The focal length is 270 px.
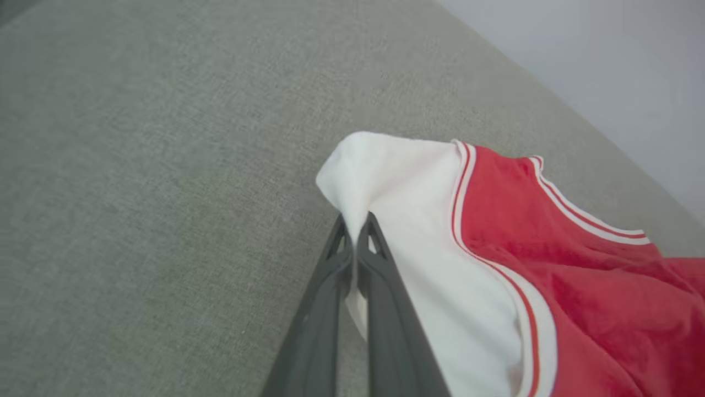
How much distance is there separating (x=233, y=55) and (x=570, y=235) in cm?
25.4

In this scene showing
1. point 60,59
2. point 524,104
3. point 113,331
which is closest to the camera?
point 113,331

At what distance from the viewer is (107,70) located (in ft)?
0.44

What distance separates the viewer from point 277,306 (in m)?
0.12

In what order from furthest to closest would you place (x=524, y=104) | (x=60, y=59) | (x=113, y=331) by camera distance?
1. (x=524, y=104)
2. (x=60, y=59)
3. (x=113, y=331)

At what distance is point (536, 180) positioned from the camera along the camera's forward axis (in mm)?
189

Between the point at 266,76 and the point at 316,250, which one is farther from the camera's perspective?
the point at 266,76

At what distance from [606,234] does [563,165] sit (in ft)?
0.20

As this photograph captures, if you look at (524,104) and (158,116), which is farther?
(524,104)

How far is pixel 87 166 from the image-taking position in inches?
4.69

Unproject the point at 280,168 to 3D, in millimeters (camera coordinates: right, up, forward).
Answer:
(-37, 12, 142)

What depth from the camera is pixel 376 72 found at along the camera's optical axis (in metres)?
0.18

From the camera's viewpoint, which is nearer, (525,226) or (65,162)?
(65,162)

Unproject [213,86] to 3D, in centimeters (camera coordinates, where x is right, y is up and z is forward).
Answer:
(-7.5, 5.8, 14.6)

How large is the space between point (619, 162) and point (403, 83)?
0.794ft

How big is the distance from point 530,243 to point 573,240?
46 millimetres

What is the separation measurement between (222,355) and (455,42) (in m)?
0.27

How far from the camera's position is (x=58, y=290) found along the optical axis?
0.342 ft

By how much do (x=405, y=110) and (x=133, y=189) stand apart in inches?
6.19

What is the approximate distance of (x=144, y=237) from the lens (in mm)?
117

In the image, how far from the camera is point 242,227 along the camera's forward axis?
128 mm

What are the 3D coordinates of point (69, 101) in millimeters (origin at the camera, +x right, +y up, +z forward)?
(-138, 44, 125)

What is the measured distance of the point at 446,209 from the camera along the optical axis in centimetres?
15.5
